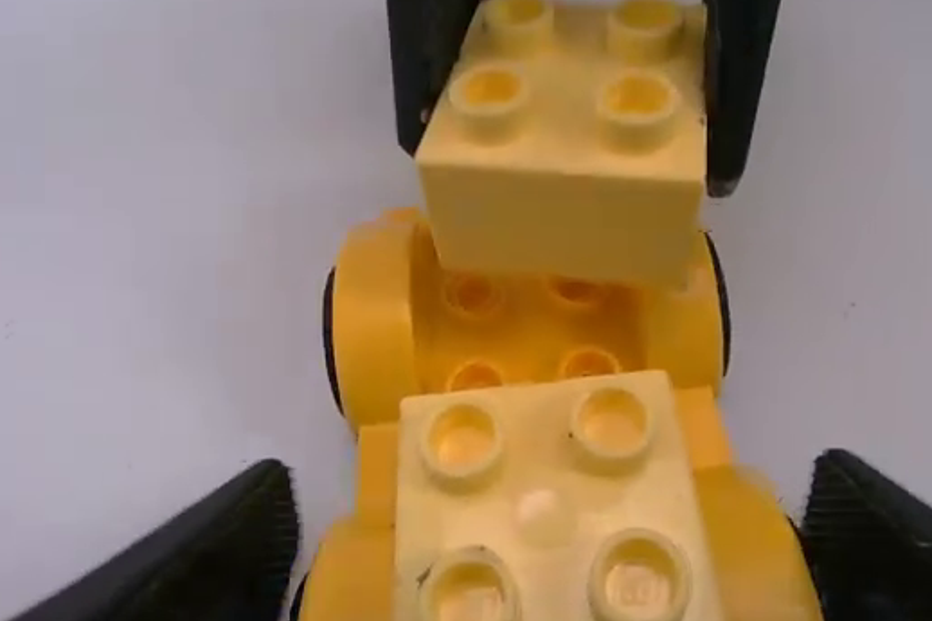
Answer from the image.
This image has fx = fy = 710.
- Tell me the gap between the fingertips and the pale yellow block at 549,515. Roughly is fine.
- 2 centimeters
